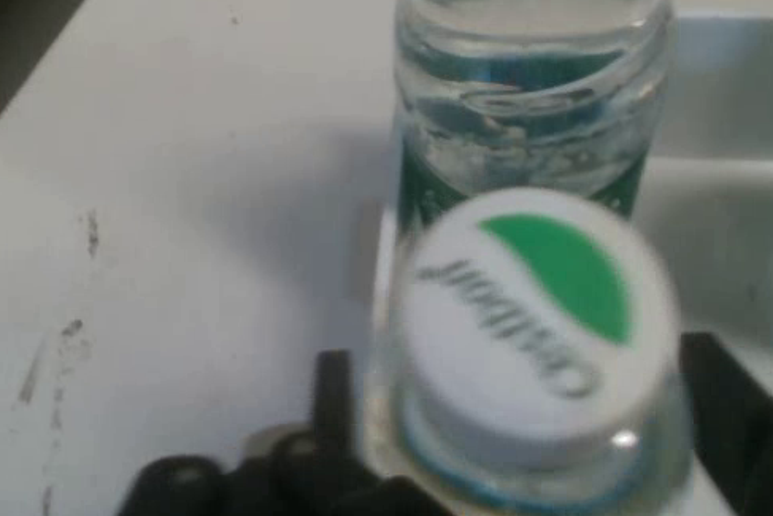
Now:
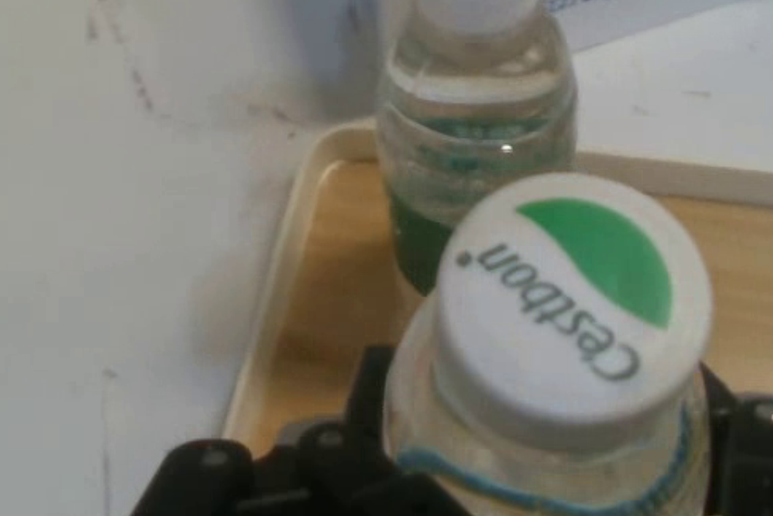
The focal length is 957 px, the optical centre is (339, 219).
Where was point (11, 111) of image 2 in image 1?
out of view
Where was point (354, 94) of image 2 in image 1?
out of view
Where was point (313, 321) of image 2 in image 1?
out of view
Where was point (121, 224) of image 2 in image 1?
out of view
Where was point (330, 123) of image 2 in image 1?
out of view
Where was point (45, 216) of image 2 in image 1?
out of view
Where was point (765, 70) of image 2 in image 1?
out of view
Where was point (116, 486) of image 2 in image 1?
out of view
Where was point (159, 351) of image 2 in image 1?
out of view
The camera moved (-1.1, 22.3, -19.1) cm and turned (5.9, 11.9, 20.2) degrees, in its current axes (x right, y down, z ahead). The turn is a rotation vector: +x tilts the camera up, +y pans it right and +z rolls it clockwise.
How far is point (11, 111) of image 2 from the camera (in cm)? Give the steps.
In image 1: out of view, so can't triangulate
Estimated depth ≈ 46.0 cm
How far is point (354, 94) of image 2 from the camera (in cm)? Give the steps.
In image 1: out of view, so can't triangulate
Estimated depth ≈ 44.0 cm
